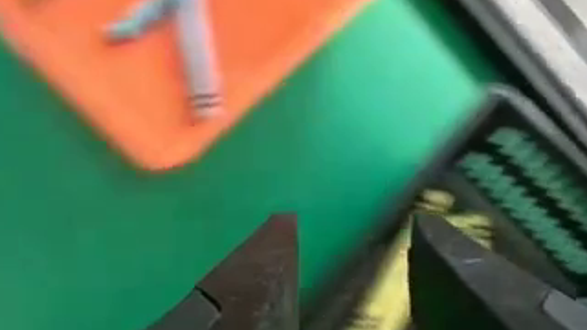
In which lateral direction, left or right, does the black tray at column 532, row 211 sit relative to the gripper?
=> right
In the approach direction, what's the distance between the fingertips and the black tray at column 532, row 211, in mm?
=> 149
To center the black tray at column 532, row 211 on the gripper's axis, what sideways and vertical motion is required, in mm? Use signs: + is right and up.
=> (92, -70)
